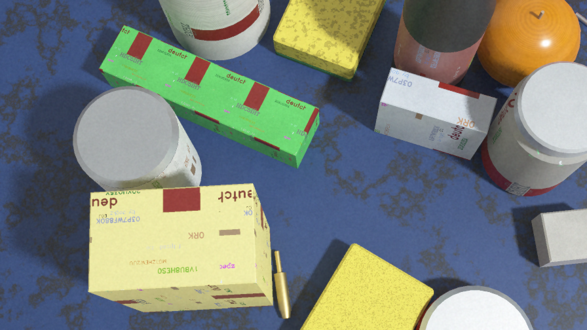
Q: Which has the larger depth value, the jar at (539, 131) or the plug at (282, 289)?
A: Looks like the plug.
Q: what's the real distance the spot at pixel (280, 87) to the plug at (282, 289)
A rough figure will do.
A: They're about 7 in apart.
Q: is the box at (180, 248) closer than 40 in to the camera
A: yes
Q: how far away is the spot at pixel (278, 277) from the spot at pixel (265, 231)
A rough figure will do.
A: Roughly 2 in in a straight line.
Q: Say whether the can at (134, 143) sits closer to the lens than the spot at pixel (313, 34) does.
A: yes
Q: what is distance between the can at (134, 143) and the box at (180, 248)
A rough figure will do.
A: Close to 4 in.
